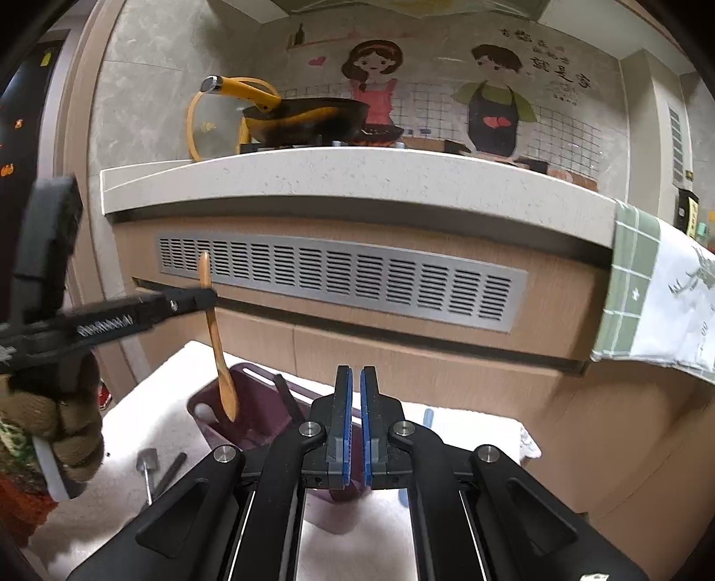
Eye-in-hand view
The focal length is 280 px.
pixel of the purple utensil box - (255, 420)
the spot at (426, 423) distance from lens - 34.0 cm.
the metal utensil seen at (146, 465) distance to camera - 22.7 cm.
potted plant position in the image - Not in this picture.
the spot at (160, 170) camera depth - 51.7 cm.
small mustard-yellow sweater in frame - No.
